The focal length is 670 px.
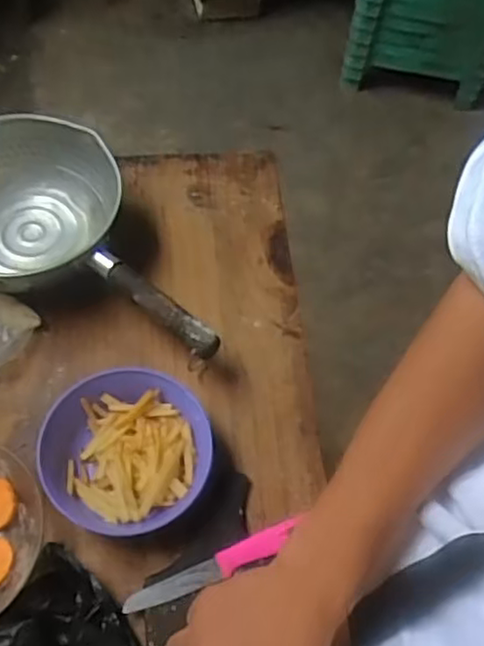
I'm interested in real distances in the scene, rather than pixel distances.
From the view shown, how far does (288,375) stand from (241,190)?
273 millimetres

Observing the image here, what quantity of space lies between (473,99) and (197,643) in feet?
7.967

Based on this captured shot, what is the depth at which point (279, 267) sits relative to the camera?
2.505 ft

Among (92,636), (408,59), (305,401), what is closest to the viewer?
(92,636)

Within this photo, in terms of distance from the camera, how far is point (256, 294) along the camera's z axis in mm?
741

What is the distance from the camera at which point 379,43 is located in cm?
245.1

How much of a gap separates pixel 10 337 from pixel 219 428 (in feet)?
0.769

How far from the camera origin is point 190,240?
0.783 metres

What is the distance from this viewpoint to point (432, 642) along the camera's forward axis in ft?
1.256

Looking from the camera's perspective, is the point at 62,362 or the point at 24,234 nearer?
the point at 62,362

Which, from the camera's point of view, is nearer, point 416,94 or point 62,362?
point 62,362

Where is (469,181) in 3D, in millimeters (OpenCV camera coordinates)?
(126, -79, 385)

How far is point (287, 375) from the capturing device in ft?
2.236

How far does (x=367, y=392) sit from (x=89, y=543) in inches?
50.40

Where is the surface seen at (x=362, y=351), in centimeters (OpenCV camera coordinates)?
(30.7, 7.5, 174.2)

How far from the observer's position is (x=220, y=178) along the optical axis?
849 millimetres

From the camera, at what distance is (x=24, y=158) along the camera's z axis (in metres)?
0.792

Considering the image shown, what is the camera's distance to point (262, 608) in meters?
0.408

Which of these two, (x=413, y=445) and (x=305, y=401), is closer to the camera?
(x=413, y=445)

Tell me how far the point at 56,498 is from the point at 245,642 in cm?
22.6

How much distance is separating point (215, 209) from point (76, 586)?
46.4 centimetres

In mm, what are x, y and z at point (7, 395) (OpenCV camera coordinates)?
(-238, 74, 661)

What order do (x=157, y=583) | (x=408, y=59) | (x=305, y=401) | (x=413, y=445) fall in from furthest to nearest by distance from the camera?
(x=408, y=59) > (x=305, y=401) > (x=157, y=583) > (x=413, y=445)
